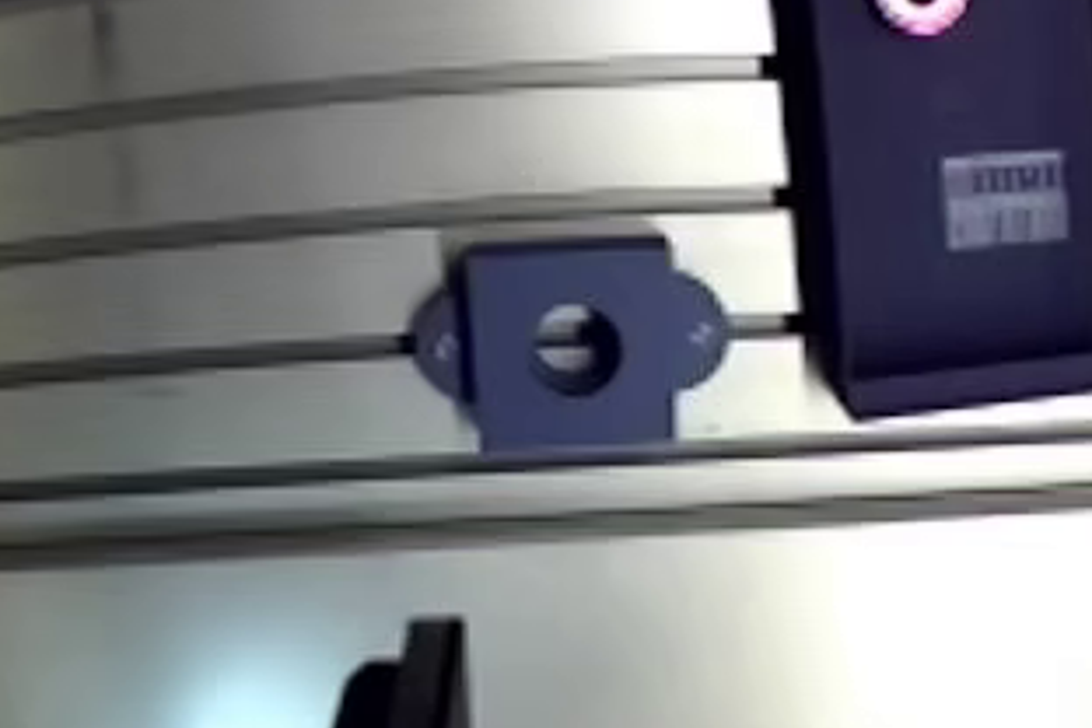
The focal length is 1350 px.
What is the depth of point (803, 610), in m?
0.548
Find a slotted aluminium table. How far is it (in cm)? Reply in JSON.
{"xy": [134, 173], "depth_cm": 48.8}
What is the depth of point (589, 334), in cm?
51.2
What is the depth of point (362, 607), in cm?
54.3
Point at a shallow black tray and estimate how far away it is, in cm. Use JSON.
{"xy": [978, 274], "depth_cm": 50.1}
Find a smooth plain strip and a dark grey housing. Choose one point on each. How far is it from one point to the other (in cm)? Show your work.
Smooth plain strip: pixel (831, 572), depth ≈ 54.2 cm
Dark grey housing: pixel (502, 379), depth ≈ 49.5 cm
Difference in the image plane ≈ 15.1 cm
Depth difference = 54.2 - 49.5 = 4.7 cm
Straight-line distance = √(difference in the image plane² + depth difference²) = √(15.1² + 4.7²) = 15.8 cm
